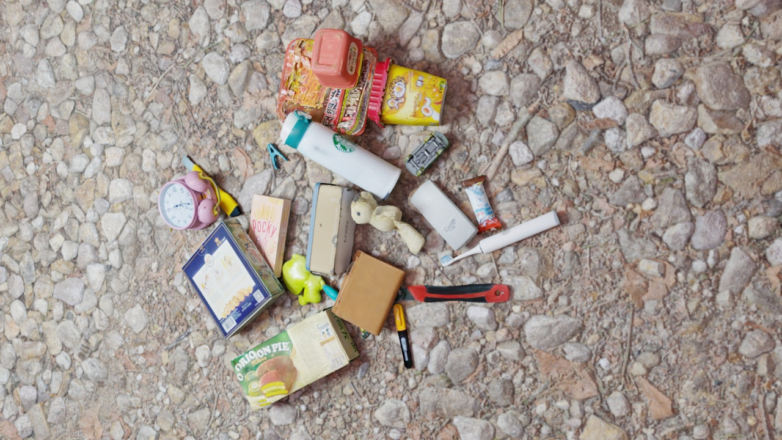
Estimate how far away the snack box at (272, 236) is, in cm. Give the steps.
Edges: (287, 199), (276, 277)
Real size ≈ 15.9 cm
Apparent size = sqrt((287 - 276)^2 + (277 - 199)^2) = 79 px
Focal length ≈ 560 px
Depth = focal length * real size / apparent size = 560 * 15.9 / 79 = 112.7 cm
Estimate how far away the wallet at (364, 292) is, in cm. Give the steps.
Edges: (382, 261), (353, 324)
Real size ≈ 13.1 cm
Apparent size = sqrt((382 - 353)^2 + (324 - 261)^2) = 69 px
Depth = focal length * real size / apparent size = 560 * 13.1 / 69 = 106.3 cm
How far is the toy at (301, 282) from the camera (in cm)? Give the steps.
Edges: (286, 261), (320, 302)
Real size ≈ 10.4 cm
Apparent size = sqrt((320 - 286)^2 + (302 - 261)^2) = 53 px
Depth = focal length * real size / apparent size = 560 * 10.4 / 53 = 109.9 cm
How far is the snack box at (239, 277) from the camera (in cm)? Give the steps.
Edges: (206, 237), (257, 316)
Real size ≈ 18.8 cm
Apparent size = sqrt((257 - 206)^2 + (316 - 237)^2) = 94 px
Depth = focal length * real size / apparent size = 560 * 18.8 / 94 = 112.0 cm
